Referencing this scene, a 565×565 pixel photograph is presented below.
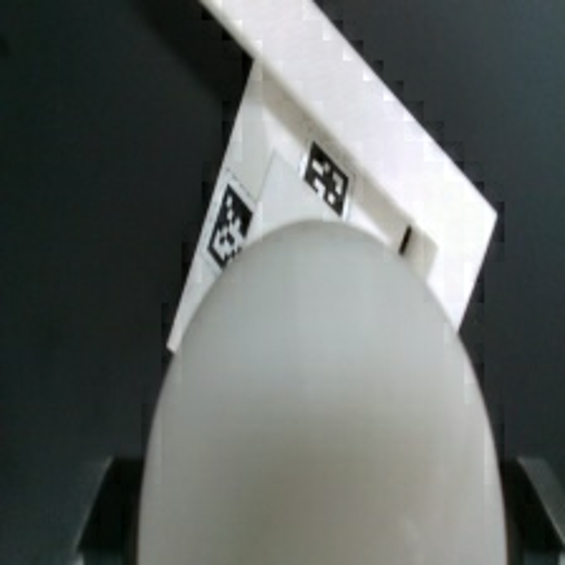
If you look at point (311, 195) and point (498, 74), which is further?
point (498, 74)

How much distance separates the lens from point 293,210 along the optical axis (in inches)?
5.17

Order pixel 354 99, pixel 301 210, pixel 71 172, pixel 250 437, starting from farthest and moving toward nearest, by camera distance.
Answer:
1. pixel 71 172
2. pixel 354 99
3. pixel 301 210
4. pixel 250 437

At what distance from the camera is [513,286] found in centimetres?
20.9

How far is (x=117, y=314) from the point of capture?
193 millimetres

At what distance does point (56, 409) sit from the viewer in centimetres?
19.7

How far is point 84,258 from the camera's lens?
7.44 inches

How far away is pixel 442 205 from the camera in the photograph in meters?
0.171

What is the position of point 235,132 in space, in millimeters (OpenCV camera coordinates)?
(-23, -36, 177)

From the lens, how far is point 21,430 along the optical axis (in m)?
0.196

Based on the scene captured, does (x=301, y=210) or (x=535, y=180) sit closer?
(x=301, y=210)

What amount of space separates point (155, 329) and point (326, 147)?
0.097m

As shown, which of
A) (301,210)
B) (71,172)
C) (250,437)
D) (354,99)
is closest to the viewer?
(250,437)

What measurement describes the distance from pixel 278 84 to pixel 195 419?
0.124 m

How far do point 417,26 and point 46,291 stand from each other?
19.0 centimetres

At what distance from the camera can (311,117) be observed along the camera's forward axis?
179 millimetres

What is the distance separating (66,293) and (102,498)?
0.133 metres

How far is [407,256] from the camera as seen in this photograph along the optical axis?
0.610 feet

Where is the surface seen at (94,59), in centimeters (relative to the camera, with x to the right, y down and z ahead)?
(-8.6, -5.5, 17.9)

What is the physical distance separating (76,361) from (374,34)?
0.553 feet

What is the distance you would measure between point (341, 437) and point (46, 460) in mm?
190

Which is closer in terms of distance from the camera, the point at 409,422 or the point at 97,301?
the point at 409,422

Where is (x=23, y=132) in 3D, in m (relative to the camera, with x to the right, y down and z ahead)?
(-0.119, -0.037, 0.180)
